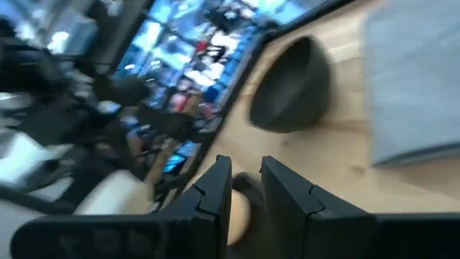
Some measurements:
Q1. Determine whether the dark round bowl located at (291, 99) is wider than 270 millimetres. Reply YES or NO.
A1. NO

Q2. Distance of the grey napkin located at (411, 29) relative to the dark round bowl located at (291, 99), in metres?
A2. 0.149 metres

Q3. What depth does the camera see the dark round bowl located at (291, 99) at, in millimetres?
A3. 272 millimetres

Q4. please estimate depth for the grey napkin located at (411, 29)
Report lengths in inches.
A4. 10.0 inches

